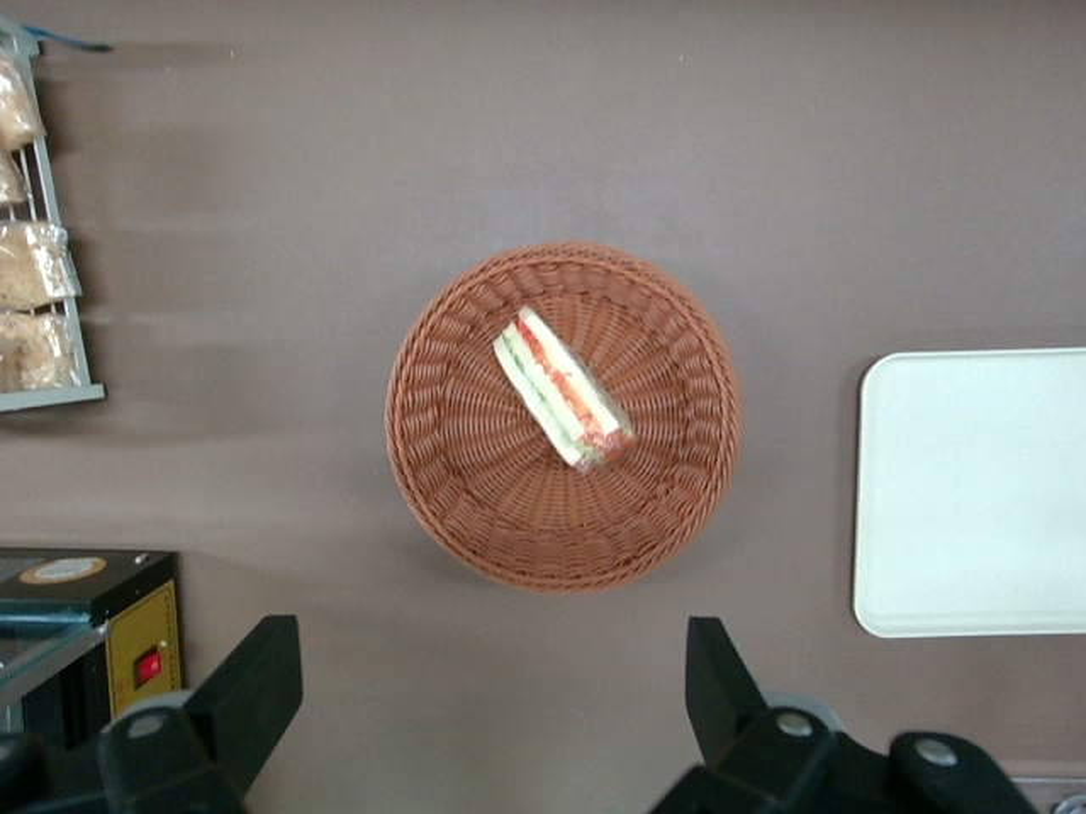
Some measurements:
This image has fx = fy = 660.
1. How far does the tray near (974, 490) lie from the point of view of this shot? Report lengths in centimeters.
Depth: 59.9 cm.
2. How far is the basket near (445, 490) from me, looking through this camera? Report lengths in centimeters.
It's 58.3 cm away.
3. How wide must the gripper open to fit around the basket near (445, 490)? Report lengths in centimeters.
Maybe 29.0 cm.
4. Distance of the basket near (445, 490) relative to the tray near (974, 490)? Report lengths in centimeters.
I get 48.2 cm.
